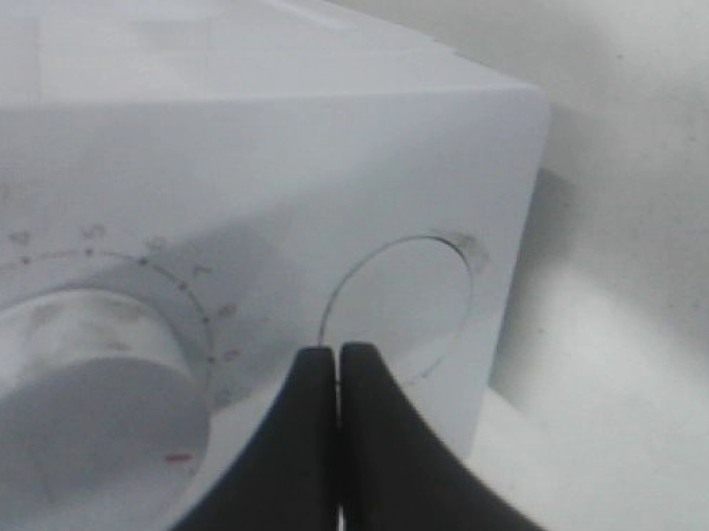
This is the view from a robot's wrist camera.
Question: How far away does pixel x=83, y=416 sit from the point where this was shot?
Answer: About 0.096 metres.

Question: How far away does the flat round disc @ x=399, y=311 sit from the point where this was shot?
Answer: About 0.139 metres.

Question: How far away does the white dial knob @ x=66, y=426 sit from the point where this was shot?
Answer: About 0.095 metres.

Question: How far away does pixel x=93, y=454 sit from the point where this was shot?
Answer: About 0.099 metres.

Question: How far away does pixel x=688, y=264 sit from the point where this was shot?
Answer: About 0.136 metres.

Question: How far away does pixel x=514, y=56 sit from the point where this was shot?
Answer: About 0.166 metres.

